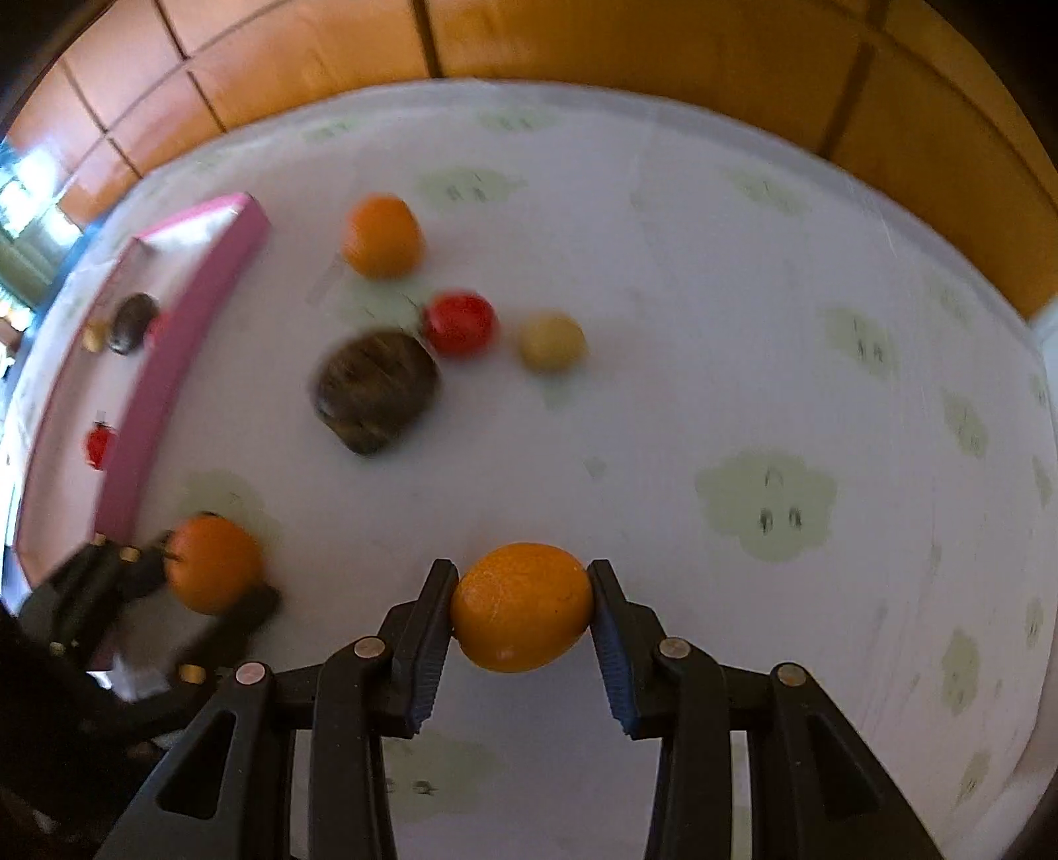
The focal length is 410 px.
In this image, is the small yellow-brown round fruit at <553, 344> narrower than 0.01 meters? no
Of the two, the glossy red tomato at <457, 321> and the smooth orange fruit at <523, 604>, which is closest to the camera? the smooth orange fruit
